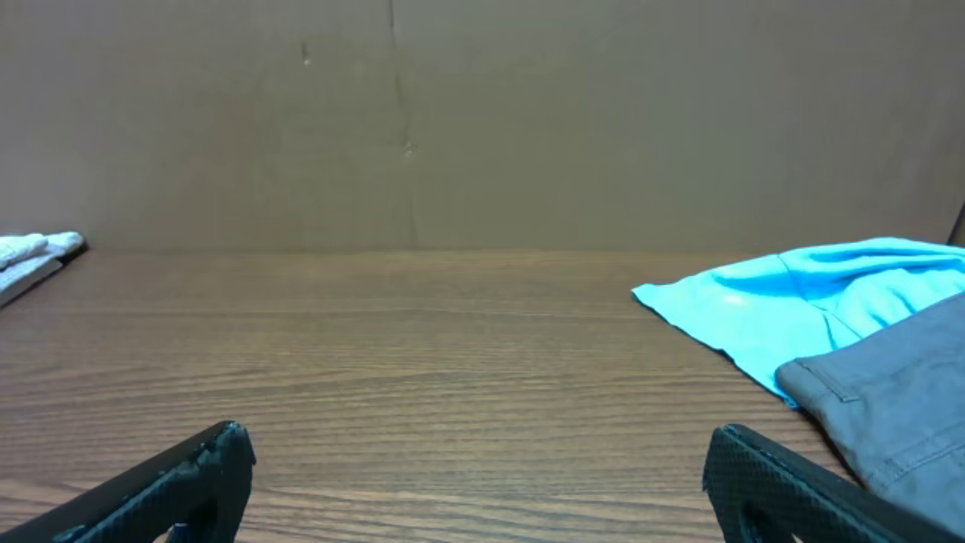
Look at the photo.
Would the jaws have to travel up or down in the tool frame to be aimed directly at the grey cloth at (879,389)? down
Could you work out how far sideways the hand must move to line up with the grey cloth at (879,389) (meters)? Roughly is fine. 0.27 to the right
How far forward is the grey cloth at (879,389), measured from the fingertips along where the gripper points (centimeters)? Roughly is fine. 19
